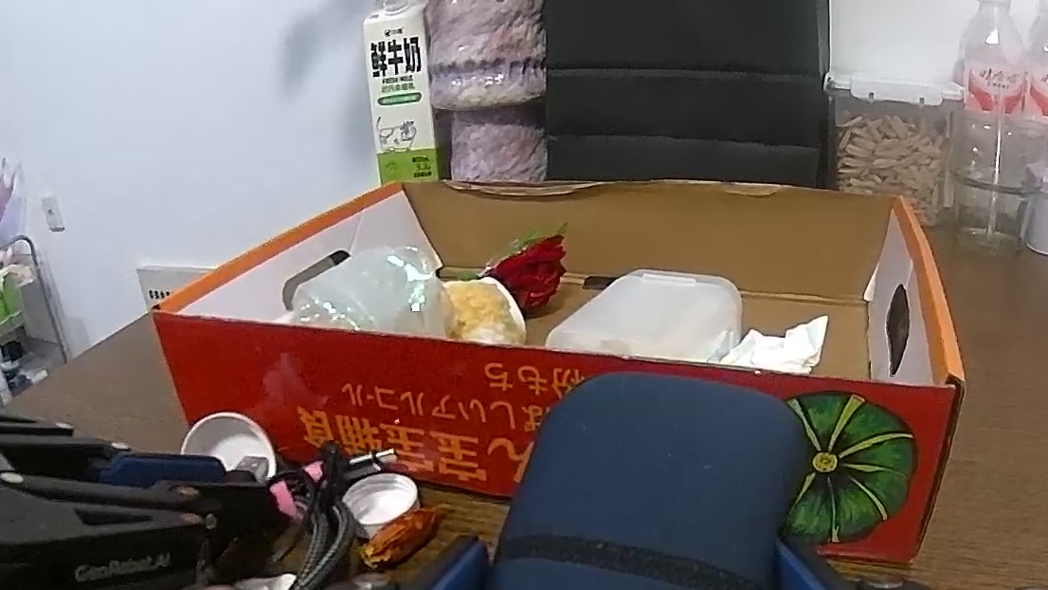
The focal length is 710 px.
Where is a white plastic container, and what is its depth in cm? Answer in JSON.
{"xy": [656, 315], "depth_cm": 30.6}
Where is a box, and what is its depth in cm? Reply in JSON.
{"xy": [461, 409], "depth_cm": 23.4}
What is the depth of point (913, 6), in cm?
56.2
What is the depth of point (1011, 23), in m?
0.51
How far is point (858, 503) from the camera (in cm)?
21.1
